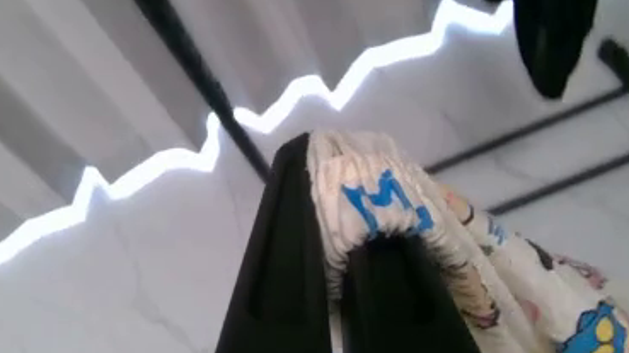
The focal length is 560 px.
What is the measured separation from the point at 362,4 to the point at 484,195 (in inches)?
22.05

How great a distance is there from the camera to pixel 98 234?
1322 mm

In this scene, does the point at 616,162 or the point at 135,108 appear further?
the point at 135,108

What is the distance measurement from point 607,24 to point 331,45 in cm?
61.7

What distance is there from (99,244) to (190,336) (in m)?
0.363

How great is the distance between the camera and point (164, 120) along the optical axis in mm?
1419

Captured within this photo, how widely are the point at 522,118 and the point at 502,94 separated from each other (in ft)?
0.249

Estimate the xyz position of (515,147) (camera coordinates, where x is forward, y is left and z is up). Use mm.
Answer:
(1148, -403, 59)

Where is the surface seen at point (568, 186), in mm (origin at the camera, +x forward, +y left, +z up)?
(1074, -473, -19)

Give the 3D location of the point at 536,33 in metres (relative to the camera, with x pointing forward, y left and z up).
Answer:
(0.755, -0.293, 0.191)

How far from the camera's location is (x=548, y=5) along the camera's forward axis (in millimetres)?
701

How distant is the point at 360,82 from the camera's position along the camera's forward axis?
1.349 m

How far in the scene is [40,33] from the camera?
114.2cm

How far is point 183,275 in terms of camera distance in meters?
1.196

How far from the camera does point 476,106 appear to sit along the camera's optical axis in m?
1.227

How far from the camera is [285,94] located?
1.400 m

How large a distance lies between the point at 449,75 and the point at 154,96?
0.710 meters

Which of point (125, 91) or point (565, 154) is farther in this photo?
point (125, 91)

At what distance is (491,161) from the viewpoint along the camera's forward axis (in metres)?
1.146

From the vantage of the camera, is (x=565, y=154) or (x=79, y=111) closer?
(x=565, y=154)

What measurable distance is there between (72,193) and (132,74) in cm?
38.2
